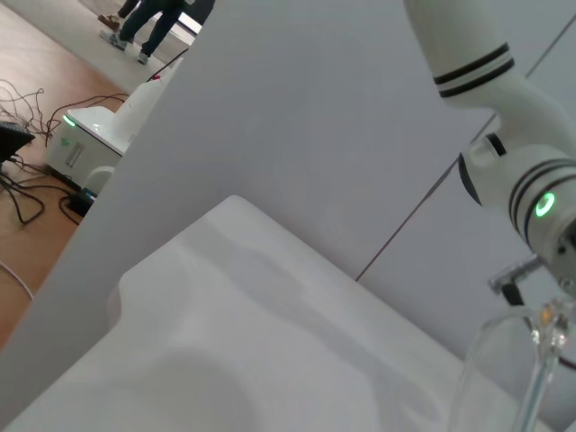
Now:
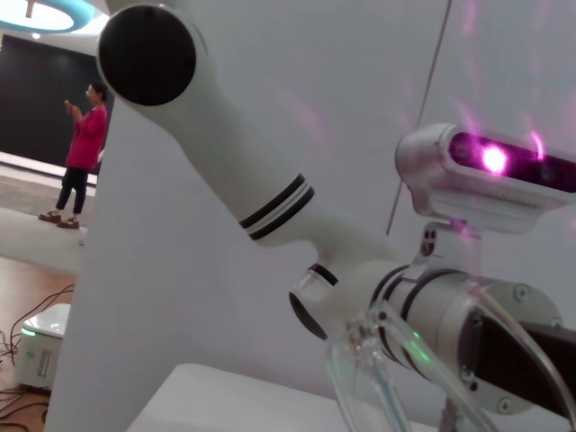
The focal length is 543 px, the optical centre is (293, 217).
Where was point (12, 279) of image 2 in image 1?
[60, 67]
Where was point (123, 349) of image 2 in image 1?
[186, 164]
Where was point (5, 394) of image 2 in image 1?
[31, 168]
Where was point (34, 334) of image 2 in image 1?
[74, 125]
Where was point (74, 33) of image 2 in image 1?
out of view
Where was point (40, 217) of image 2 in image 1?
[99, 17]
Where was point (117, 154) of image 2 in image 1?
out of view
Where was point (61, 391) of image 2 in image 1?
[120, 178]
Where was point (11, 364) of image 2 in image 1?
[43, 145]
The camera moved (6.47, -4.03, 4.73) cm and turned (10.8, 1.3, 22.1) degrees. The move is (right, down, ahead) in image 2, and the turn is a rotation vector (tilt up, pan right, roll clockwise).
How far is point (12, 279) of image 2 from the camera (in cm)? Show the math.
In image 1: (60, 67)
Lens distortion: small
Corrected for the turn = (60, 67) rotated by (-10.8, -1.3, -22.1) degrees = (30, 268)
Disparity in x = 30 - 12 = 18 px
Pixels from centre = 30 - 293 = -263 px
Depth = (focal length · move right - pixels from centre · move ahead) / disparity = (543 · 6.47 - (-263) · 4.73) / 18 = (3513.21 - (-1243.99)) / 18 = 4757.2 / 18 = 264.3 cm
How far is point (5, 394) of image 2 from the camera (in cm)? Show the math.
In image 1: (31, 168)
Lens distortion: small
Corrected for the turn = (31, 168) rotated by (-10.8, -1.3, -22.1) degrees = (32, 376)
Disparity in x = 32 - 5 = 27 px
Pixels from centre = 32 - 293 = -261 px
Depth = (focal length · move right - pixels from centre · move ahead) / disparity = (543 · 6.47 - (-261) · 4.73) / 27 = (3513.21 - (-1234.53)) / 27 = 4747.74 / 27 = 175.8 cm
